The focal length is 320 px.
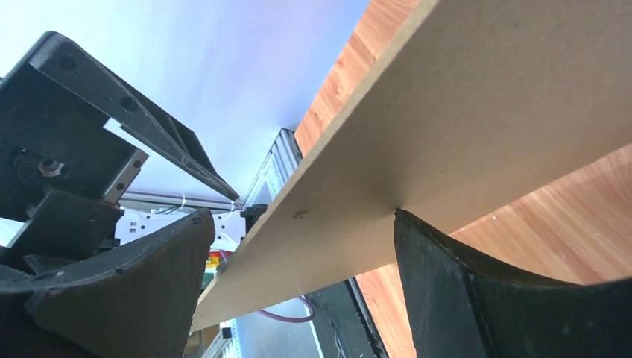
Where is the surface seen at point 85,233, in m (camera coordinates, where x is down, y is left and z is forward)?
(0.038, 0.155, 0.215)

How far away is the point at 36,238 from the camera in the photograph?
7.56 inches

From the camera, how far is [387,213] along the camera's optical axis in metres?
0.149

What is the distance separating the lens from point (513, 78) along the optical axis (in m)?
0.087

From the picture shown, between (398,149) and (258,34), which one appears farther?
(258,34)

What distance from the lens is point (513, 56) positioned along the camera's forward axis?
0.255 ft

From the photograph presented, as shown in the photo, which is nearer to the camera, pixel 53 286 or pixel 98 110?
pixel 53 286

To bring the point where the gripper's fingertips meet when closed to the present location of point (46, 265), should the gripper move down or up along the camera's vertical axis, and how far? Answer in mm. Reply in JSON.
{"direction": "down", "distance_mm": 33}

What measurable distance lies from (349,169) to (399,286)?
1.299 feet

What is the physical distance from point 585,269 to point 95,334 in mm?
362

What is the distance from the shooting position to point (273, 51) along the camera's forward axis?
67.6cm

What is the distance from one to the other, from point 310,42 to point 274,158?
0.304 metres

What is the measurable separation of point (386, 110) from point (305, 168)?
2.8cm

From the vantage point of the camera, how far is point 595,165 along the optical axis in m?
0.287

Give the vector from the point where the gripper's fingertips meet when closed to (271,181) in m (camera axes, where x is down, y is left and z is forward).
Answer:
(-0.006, 0.101, 0.683)

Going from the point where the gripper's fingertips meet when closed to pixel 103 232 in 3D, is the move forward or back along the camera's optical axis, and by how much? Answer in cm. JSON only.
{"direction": "forward", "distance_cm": 7.6}

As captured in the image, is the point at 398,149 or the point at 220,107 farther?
the point at 220,107

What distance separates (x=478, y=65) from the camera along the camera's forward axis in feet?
0.252

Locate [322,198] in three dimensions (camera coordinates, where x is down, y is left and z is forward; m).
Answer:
(0.008, -0.003, 0.112)

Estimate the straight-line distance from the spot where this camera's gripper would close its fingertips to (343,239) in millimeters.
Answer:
29

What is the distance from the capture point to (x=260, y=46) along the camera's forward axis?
2.172 feet

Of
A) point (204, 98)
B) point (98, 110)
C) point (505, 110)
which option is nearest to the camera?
point (505, 110)

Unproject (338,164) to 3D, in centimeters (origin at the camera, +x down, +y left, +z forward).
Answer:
(-0.4, -0.8, 9.6)

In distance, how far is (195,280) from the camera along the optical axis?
0.127 metres

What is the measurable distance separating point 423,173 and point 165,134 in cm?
14.8

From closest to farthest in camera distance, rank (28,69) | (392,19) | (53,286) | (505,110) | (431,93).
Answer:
(53,286) < (431,93) < (505,110) < (28,69) < (392,19)

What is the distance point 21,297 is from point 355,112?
0.242 feet
